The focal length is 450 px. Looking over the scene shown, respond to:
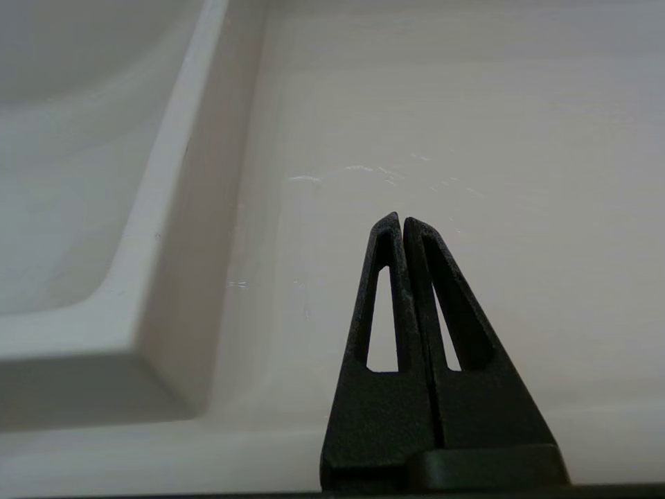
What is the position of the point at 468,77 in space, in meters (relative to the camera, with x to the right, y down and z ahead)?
(0.094, -0.119, 0.300)

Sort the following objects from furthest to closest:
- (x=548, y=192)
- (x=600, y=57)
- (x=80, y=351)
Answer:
1. (x=600, y=57)
2. (x=548, y=192)
3. (x=80, y=351)

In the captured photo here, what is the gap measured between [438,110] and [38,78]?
0.333 meters

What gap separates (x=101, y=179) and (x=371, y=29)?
0.226 meters

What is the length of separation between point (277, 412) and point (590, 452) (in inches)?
4.88

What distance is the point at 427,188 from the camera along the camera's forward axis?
24.7 cm

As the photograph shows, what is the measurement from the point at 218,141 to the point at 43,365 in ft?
0.422

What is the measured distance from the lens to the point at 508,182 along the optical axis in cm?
24.3

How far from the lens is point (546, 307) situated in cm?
19.8

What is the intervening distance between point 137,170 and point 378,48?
193 mm

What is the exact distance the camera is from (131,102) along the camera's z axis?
0.367 metres

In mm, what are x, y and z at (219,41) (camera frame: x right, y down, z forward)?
(-60, -113, 248)

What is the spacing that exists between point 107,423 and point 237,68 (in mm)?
202

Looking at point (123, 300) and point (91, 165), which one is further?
point (91, 165)

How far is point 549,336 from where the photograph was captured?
0.190 metres

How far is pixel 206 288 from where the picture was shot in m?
0.203

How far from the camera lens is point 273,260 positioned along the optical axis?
23.2cm

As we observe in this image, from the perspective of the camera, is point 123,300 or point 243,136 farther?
point 243,136

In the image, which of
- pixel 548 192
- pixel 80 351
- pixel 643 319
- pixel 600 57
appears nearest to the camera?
pixel 80 351

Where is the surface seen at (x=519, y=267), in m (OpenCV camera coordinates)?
(0.092, 0.009, 0.212)

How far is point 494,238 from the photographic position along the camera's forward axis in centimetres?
22.3

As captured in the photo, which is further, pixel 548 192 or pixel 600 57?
pixel 600 57

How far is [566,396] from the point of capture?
0.174m
